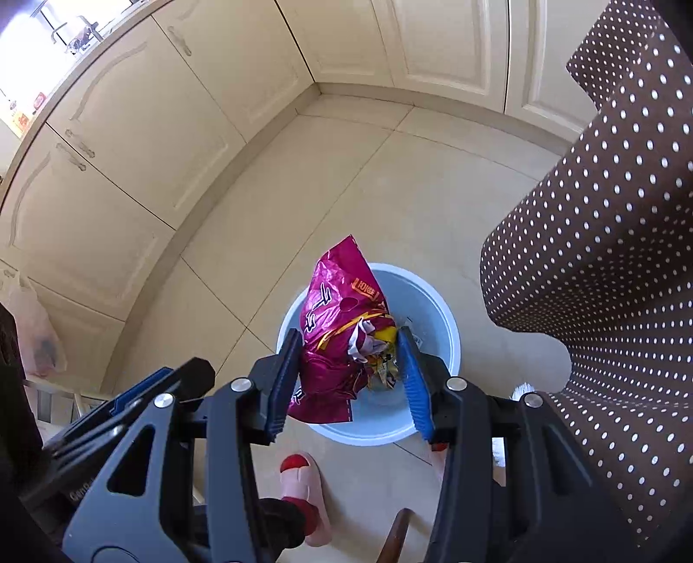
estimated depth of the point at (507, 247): 0.222m
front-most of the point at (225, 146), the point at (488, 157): the point at (488, 157)
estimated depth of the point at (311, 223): 0.765m
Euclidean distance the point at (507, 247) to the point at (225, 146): 0.968m
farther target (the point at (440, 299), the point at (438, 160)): the point at (438, 160)
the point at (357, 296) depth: 0.115m
